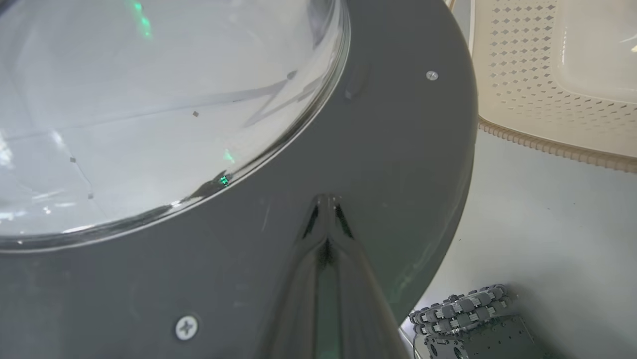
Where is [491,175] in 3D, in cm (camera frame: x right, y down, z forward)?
(32.7, -0.4, 45.0)

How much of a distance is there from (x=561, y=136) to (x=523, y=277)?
25.7 centimetres

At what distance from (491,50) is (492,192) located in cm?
29.4

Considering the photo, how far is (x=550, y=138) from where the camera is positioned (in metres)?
0.247

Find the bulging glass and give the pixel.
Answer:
(150,100)

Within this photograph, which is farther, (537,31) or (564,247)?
(564,247)

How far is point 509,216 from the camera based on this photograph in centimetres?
41.3

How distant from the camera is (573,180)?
0.315m

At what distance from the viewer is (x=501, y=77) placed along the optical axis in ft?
0.846

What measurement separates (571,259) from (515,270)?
0.315ft

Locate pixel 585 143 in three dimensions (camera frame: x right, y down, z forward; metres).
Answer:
(0.277, -0.034, 0.239)

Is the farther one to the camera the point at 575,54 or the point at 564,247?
the point at 564,247

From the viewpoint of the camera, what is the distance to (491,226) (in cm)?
44.9

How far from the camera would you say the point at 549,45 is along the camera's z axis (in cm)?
24.2

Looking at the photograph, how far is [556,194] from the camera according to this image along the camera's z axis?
0.337 metres

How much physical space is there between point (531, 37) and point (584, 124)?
0.366ft

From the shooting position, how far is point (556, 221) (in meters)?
0.336

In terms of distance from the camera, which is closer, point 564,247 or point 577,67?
point 577,67
